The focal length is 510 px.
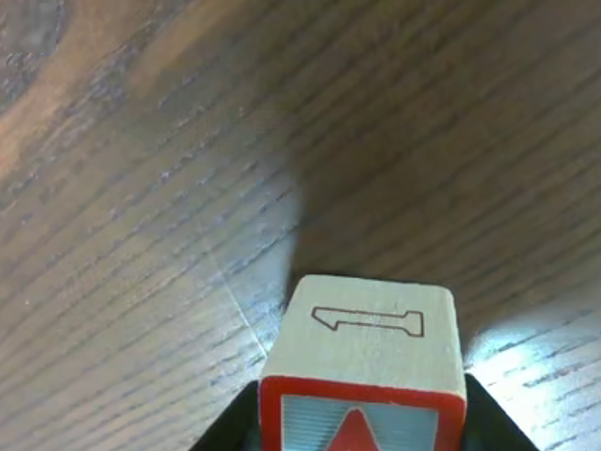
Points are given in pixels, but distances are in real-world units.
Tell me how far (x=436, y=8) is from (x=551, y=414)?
80 mm

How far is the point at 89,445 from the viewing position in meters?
0.134

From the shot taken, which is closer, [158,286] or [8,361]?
[158,286]

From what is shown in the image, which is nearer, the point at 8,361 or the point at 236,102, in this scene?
the point at 236,102

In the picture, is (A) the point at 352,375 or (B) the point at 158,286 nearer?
(A) the point at 352,375

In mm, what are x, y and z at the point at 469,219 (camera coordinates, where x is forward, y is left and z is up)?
(86, -30, 1)

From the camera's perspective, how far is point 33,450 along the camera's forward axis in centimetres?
14.0

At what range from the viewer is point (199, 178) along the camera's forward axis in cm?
9.6

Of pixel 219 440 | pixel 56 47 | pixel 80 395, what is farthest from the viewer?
pixel 80 395

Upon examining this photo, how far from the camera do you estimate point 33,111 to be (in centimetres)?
10.0

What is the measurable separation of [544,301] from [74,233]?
93 millimetres

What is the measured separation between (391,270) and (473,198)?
0.020 m

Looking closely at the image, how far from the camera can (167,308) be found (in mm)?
110

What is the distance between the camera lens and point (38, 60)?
3.75 inches

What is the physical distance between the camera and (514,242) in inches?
3.36

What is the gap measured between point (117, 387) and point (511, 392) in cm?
8.9

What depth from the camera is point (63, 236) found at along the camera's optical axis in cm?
10.9

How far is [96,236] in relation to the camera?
107 mm

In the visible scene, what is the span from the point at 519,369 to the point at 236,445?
56mm

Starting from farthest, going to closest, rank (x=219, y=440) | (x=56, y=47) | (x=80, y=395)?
(x=80, y=395)
(x=56, y=47)
(x=219, y=440)

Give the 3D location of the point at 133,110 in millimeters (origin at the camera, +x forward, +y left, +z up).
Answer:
(94, 30, 21)

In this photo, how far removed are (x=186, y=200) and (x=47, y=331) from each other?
5.2 centimetres

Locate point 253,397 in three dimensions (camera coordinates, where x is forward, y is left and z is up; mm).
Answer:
(86, 8, -29)
